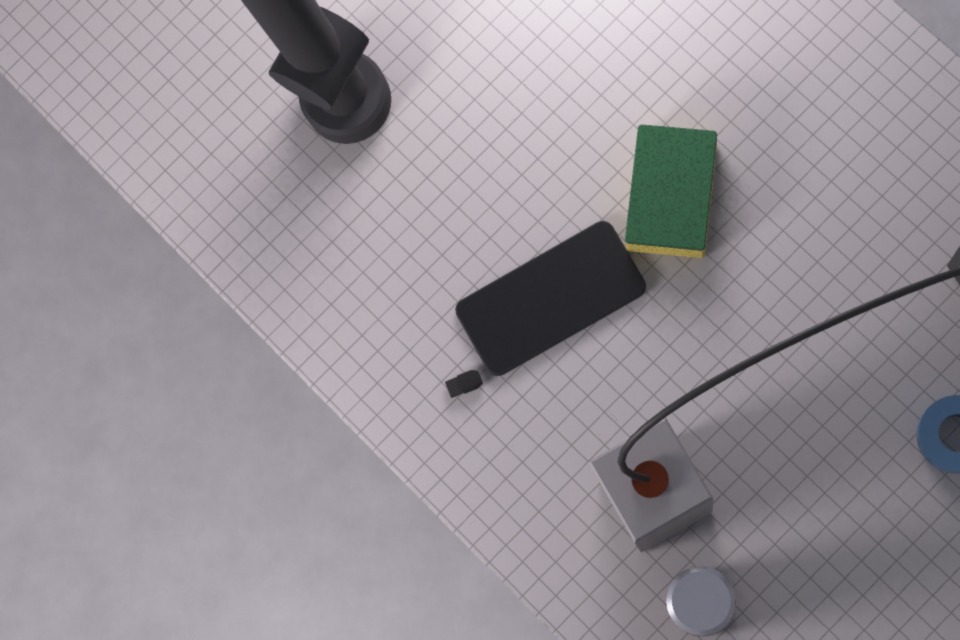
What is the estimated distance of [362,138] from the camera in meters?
1.59

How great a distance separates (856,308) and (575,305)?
0.35m

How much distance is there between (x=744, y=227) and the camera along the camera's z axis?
1544 millimetres

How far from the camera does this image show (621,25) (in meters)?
1.59

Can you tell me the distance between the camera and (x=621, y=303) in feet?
5.04

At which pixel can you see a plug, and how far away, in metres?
(464, 383), 1.539 metres

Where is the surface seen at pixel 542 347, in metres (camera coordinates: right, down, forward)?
(0.054, 0.024, 1.538)

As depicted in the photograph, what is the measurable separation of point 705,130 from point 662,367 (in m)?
0.21

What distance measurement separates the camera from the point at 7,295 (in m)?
2.53

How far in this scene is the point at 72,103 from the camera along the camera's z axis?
1643 mm

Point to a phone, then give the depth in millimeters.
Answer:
(550, 298), 1545 millimeters

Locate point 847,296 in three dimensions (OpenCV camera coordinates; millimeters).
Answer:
(316, -20, 1522)

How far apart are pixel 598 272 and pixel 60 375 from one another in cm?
119.1

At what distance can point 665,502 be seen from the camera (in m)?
1.36

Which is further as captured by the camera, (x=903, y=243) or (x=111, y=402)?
(x=111, y=402)

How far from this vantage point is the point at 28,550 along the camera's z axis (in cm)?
246.3

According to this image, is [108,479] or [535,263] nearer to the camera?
[535,263]

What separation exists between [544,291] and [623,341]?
82mm
